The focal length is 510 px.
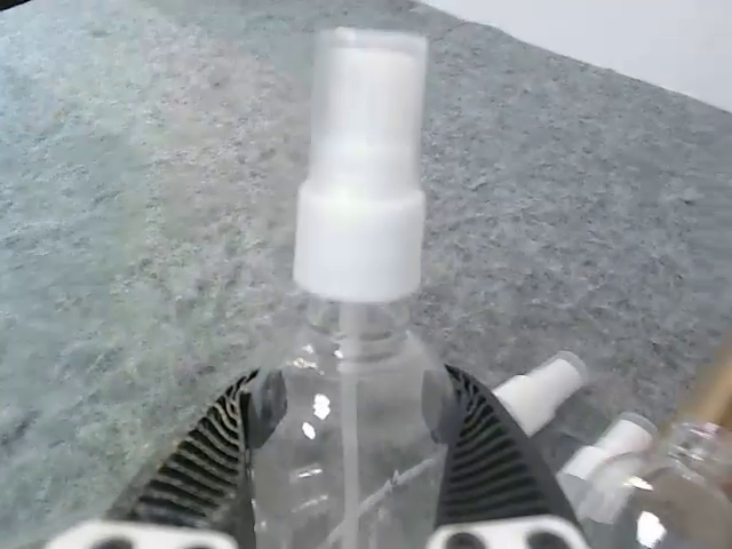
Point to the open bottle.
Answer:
[676, 479]

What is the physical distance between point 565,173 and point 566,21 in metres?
0.172

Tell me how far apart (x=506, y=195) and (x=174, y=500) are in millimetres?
285

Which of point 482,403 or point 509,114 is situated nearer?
point 482,403

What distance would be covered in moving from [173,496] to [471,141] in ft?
1.054

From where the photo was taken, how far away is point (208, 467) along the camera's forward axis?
9.1cm

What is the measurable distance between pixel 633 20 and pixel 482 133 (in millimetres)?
166

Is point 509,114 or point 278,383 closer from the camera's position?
point 278,383

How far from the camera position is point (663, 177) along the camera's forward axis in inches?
13.69

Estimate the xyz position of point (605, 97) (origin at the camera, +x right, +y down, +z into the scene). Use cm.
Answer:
(17.5, -13.5, 39.4)

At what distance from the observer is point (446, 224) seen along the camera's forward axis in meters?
0.311

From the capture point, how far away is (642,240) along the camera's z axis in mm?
315

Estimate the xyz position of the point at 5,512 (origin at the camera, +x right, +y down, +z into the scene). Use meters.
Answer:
(-0.149, 0.096, 0.205)

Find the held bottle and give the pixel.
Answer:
[343, 469]

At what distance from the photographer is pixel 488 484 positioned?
0.293 ft

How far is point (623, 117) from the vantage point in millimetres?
380

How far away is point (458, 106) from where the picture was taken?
38.5cm

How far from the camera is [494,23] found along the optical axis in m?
0.462
